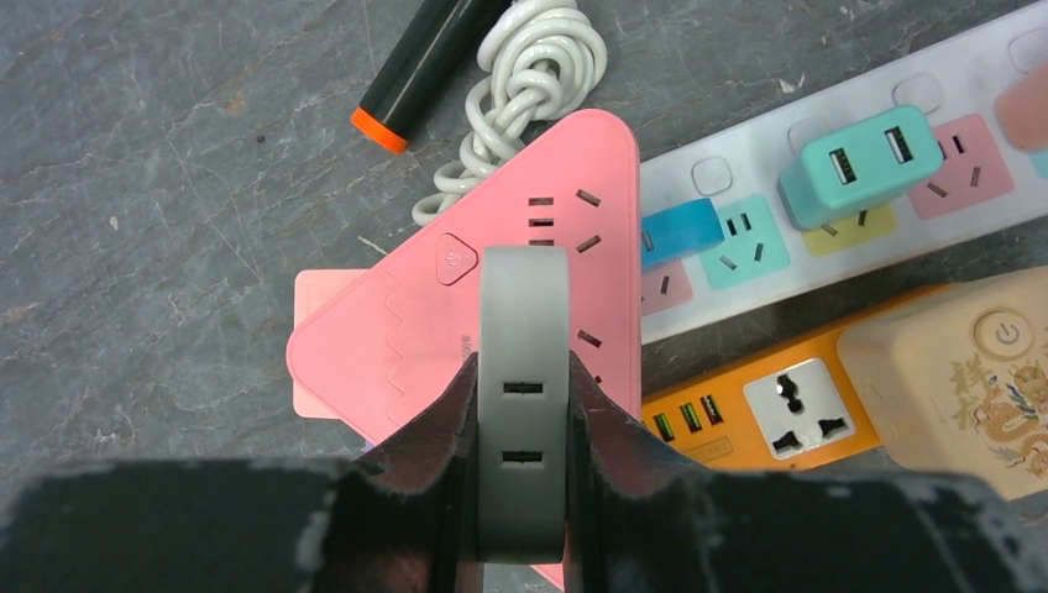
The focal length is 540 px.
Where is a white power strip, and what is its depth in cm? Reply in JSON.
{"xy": [978, 74], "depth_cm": 20.7}
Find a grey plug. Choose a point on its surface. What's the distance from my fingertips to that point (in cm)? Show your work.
Where the fingertips would meet: at (525, 365), depth ≈ 14.9 cm
Grey plug: at (525, 309), depth ≈ 9.9 cm
Forward = object depth - fingertip depth = 9.9 - 14.9 = -5.0 cm
Right of the fingertips ≈ 0.1 cm
Down from the fingertips ≈ -1.6 cm
Straight-line distance = √(forward² + right² + down²) = √((-5.0)² + 0.1² + (-1.6)²) = 5.3 cm
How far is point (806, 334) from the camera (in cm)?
23.5
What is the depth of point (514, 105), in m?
0.251
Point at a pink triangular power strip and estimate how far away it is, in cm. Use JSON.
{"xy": [396, 332], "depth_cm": 17.0}
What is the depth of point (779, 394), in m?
0.222
